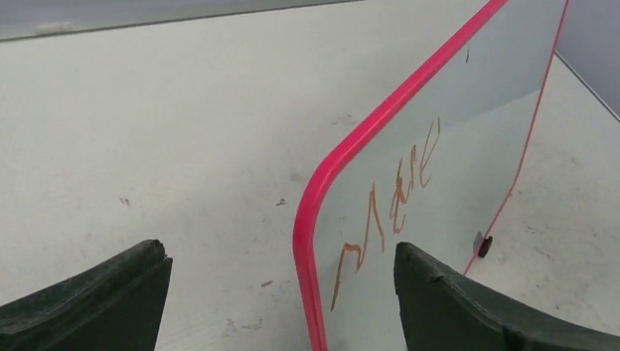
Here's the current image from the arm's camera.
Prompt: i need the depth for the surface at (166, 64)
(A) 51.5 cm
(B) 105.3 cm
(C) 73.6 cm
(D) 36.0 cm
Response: (A) 51.5 cm

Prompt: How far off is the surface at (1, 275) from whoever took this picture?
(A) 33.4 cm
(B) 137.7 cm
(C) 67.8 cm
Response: (A) 33.4 cm

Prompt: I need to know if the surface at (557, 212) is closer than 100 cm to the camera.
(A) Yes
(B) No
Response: (A) Yes

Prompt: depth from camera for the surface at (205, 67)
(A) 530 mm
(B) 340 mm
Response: (A) 530 mm

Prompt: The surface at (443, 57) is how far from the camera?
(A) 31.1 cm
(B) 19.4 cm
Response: (B) 19.4 cm

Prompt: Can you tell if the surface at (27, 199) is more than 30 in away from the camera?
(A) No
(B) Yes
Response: (A) No

